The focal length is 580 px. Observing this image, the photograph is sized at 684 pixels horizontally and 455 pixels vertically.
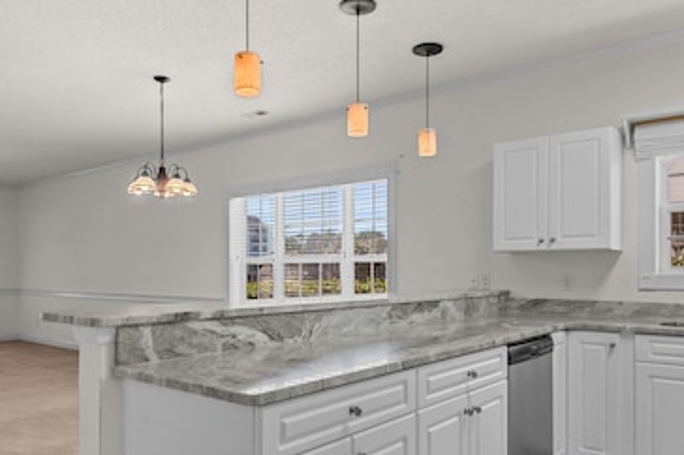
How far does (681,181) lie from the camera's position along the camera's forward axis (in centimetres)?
387

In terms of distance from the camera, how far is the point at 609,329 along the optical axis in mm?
3375

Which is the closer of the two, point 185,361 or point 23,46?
point 185,361

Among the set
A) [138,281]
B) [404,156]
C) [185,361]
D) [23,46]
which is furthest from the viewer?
[138,281]

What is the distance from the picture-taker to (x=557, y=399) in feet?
11.0

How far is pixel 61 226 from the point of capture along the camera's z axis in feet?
28.4

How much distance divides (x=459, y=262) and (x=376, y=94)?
61.2 inches

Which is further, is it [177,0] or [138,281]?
[138,281]

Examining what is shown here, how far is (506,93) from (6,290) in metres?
8.56

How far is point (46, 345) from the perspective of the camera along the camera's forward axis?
28.7 ft

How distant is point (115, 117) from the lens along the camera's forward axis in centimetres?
555

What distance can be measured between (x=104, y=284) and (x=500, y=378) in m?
6.61

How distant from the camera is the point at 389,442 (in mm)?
1931

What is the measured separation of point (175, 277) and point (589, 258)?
469 cm

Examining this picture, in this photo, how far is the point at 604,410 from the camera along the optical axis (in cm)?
335

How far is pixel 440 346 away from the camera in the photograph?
2.38m

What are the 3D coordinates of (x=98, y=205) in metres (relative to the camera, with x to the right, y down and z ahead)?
(-3.41, -0.29, 8.02)

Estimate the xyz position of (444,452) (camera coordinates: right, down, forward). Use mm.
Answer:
(402, 890, 2230)

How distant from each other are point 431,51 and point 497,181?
99 cm

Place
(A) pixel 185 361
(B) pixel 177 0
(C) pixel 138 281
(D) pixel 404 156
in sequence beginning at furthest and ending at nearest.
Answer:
(C) pixel 138 281 → (D) pixel 404 156 → (B) pixel 177 0 → (A) pixel 185 361

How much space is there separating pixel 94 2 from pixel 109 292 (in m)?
5.37

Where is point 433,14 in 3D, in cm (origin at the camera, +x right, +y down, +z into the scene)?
(51, -121, 347)

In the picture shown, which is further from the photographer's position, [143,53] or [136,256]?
[136,256]
